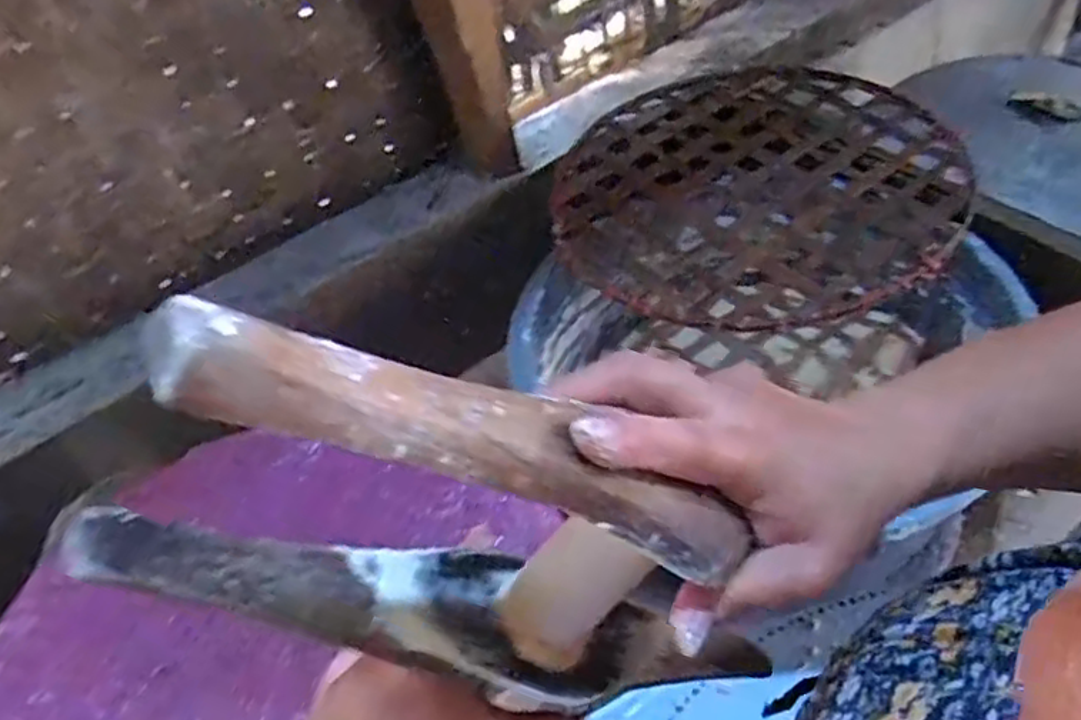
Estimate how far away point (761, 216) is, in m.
0.77
